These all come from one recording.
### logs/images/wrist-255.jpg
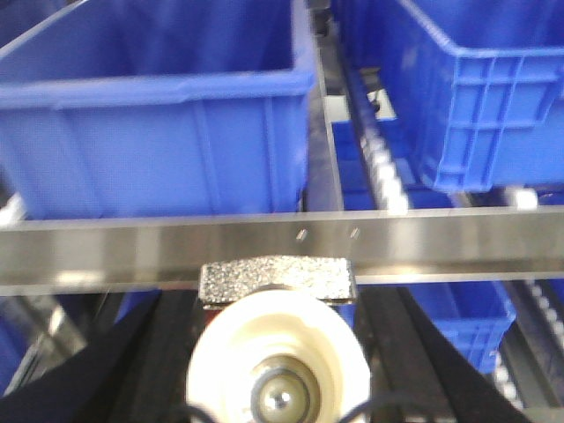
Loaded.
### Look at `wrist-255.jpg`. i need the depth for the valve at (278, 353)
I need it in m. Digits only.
0.107

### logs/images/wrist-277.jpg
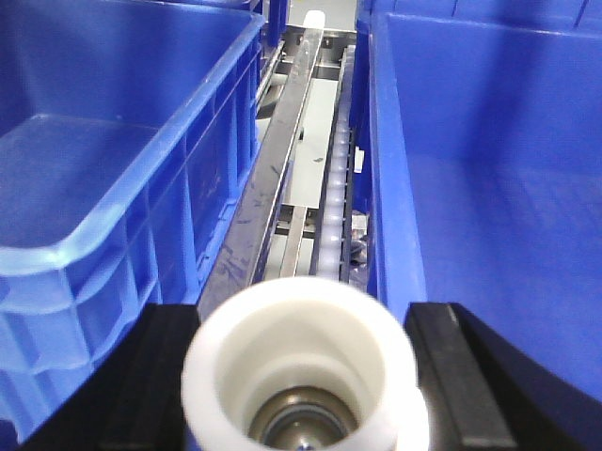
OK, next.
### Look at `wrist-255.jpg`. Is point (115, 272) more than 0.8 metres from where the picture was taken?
no

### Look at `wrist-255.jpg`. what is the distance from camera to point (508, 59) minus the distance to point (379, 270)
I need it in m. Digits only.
-0.069

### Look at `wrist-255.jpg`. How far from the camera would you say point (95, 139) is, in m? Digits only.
0.431

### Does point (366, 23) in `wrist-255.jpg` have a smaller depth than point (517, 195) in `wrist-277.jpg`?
no

